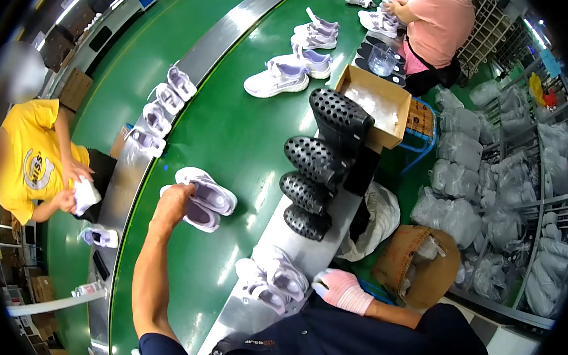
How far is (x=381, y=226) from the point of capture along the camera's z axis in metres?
1.08

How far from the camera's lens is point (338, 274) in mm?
413

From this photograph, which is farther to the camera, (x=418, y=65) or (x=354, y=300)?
(x=418, y=65)

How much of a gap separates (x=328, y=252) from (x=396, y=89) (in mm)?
624

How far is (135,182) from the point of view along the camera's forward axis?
707mm

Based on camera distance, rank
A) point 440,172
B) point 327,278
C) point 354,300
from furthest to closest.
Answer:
point 440,172, point 327,278, point 354,300

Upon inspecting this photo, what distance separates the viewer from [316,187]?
46.8 cm

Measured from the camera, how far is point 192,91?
72.1 centimetres

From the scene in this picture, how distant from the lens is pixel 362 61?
25.24 inches

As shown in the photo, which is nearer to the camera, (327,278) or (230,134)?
(327,278)

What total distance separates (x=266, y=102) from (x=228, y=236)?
536 mm

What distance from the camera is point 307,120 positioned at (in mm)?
751

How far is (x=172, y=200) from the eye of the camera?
0.40 meters

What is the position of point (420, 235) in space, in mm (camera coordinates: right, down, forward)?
(761, 316, 884)

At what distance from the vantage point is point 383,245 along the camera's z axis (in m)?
1.28

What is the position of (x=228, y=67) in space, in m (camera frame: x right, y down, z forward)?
(-0.258, -0.517, 0.811)

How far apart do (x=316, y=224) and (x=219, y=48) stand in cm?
88.2

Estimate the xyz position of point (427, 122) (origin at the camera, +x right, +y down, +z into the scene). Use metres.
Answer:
(0.729, -0.284, 0.795)

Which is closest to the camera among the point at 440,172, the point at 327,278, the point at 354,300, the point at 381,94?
the point at 354,300

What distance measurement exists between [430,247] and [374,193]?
20.78 inches

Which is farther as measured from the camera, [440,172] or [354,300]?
[440,172]

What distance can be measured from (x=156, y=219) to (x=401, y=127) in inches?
29.54

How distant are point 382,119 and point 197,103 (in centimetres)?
75.8
